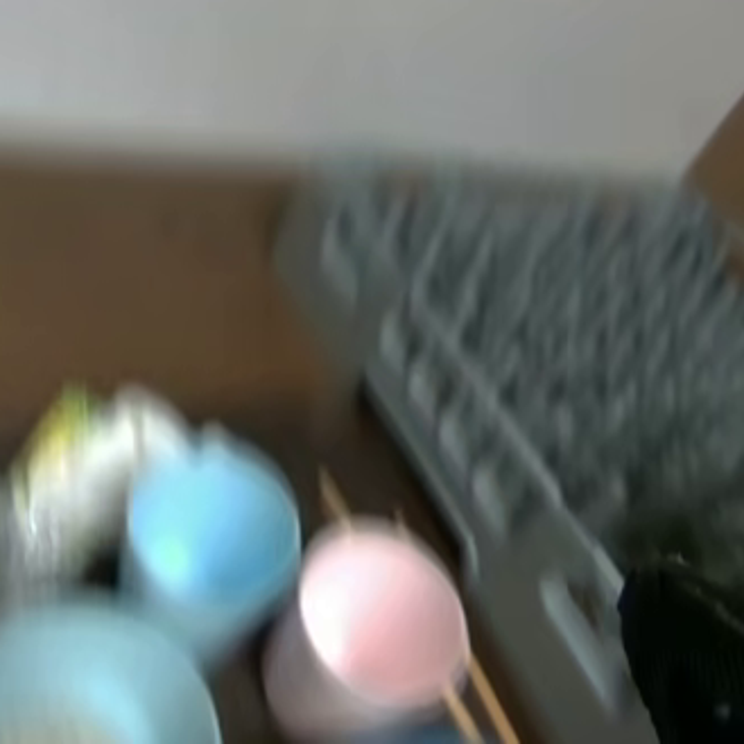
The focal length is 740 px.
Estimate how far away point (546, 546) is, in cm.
37.5
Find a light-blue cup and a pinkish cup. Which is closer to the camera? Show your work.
Light-blue cup: at (215, 541), depth ≈ 35.3 cm
Pinkish cup: at (365, 661), depth ≈ 31.6 cm
Compare the depths: 31.6 < 35.3
Closer: pinkish cup
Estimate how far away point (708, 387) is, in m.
0.66
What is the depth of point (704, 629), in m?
0.08
